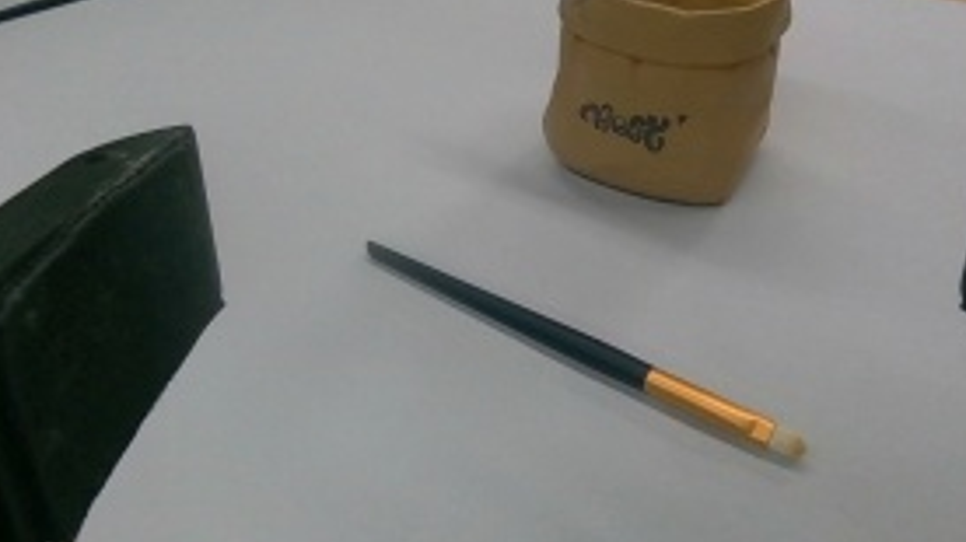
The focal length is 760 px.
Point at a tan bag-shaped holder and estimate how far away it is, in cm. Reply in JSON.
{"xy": [666, 82], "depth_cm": 24.7}
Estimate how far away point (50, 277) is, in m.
0.061
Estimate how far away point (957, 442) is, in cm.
19.2
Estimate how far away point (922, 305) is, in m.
0.230
